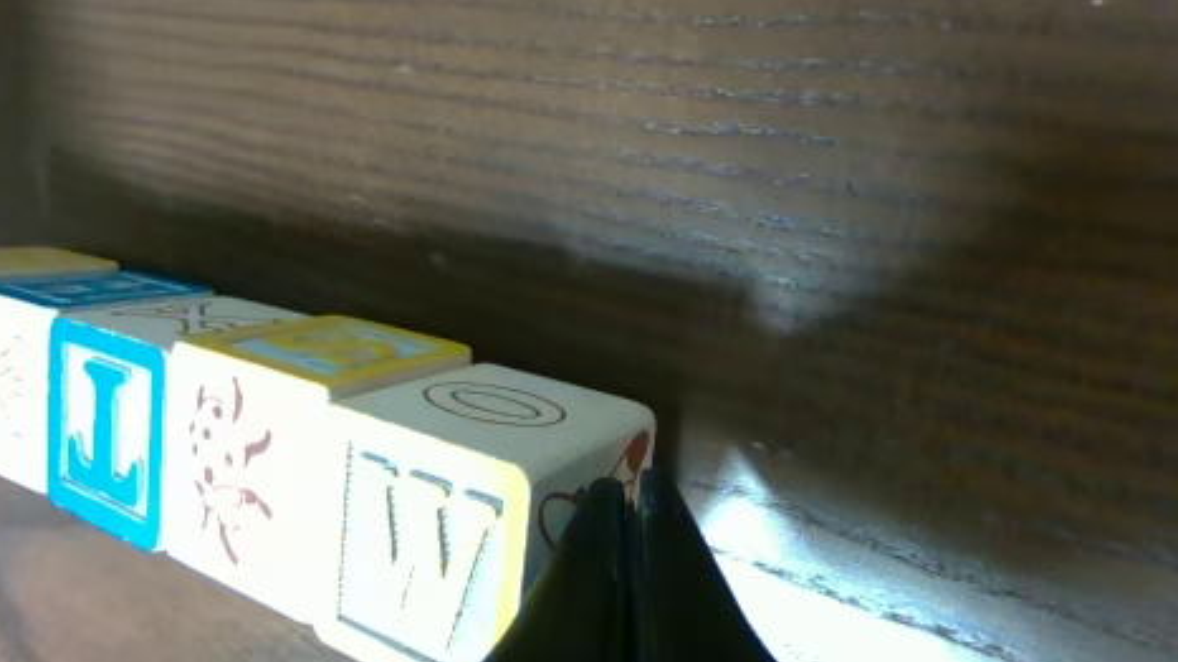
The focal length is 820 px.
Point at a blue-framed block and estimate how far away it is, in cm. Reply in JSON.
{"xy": [107, 365], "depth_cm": 11.3}
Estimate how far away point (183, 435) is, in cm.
10.6
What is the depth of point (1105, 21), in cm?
9.4
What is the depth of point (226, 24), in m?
0.155
